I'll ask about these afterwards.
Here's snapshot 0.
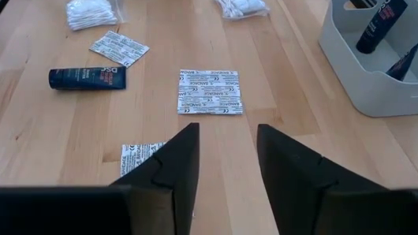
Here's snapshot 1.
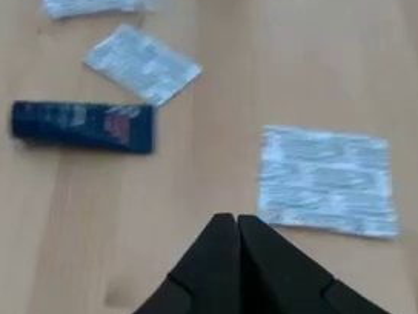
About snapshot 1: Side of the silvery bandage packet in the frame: right.
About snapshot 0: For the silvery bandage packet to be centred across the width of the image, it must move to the right.
